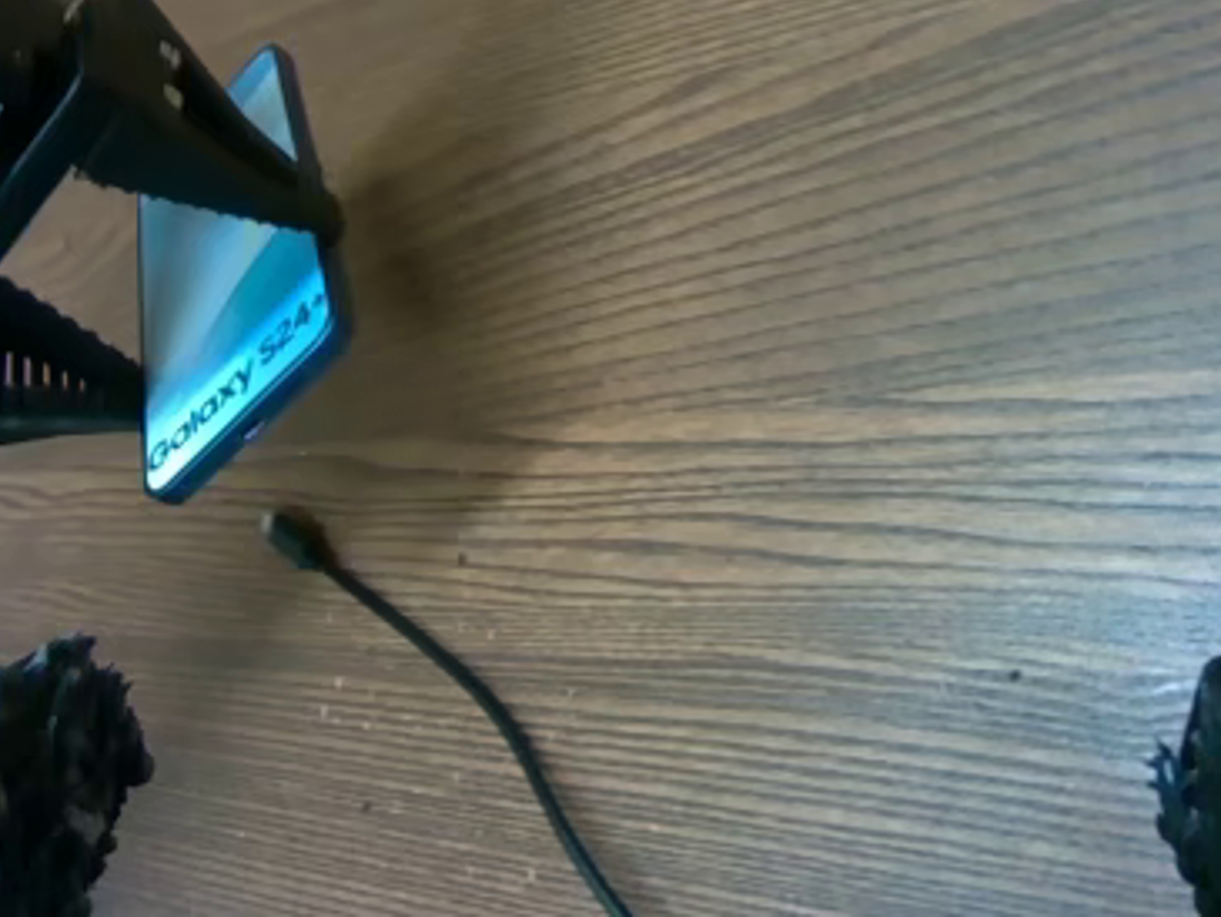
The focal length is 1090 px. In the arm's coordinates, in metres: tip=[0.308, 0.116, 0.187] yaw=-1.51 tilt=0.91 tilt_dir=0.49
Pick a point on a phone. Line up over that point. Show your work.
Phone: at (245, 312)
Going straight down, the gripper lands at: (1055, 725)
Offset right in the image ≈ -0.176 m
Offset up in the image ≈ 0.100 m
Image right, in the arm's axes = (cos(yaw), sin(yaw)) = (cos(-1.51), sin(-1.51)) = (0.061, -0.998)
Image up, in the arm's axes = (-sin(yaw), cos(yaw)) = (0.998, 0.061)
Move = offset right · image right + offset up · image up = -0.176 · (0.061, -0.998) + 0.100 · (0.998, 0.061) = (0.089, 0.182) m
Target = tip + move = (0.308, 0.116) + (0.089, 0.182) = (0.397, 0.298) m
Length of the move = √(0.089² + 0.182²) = 0.203 m
Lined up before moving (within 0.02 m)? 0.203 ≥ 0.02, so no
